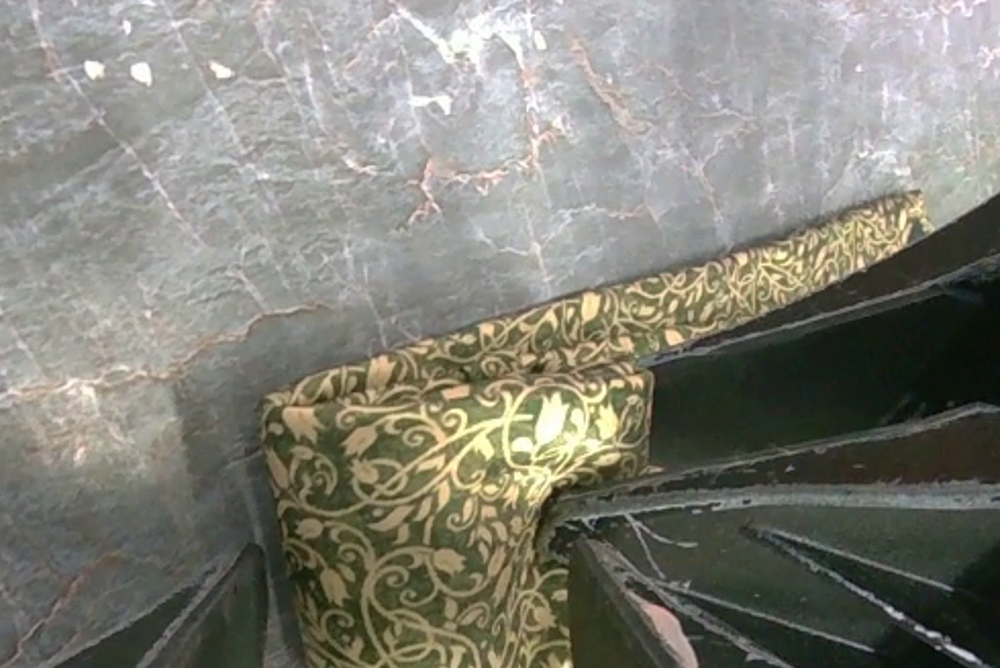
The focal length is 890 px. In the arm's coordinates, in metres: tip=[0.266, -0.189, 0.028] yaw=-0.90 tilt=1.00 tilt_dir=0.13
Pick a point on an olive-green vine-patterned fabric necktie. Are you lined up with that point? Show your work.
Olive-green vine-patterned fabric necktie: at (425, 440)
Going straight down, the gripper lands at: (412, 562)
Offset right in the image ~ -0.008 m
Offset up in the image ~ 0.022 m
Image right, in the arm's axes = (cos(yaw), sin(yaw)) = (cos(-0.90), sin(-0.90)) = (0.622, -0.783)
Image up, in the arm's axes = (-sin(yaw), cos(yaw)) = (0.783, 0.622)
Move = offset right * image right + offset up * image up = -0.008 * (0.622, -0.783) + 0.022 * (0.783, 0.622) = (0.012, 0.020) m
New position = tip + move = (0.266, -0.189) + (0.012, 0.020) = (0.278, -0.169) m
Distance to move = sqrt(0.012**2 + 0.020**2) = 0.023 m
Lined up (within 0.02 m)? 0.023 >= 0.02, so no
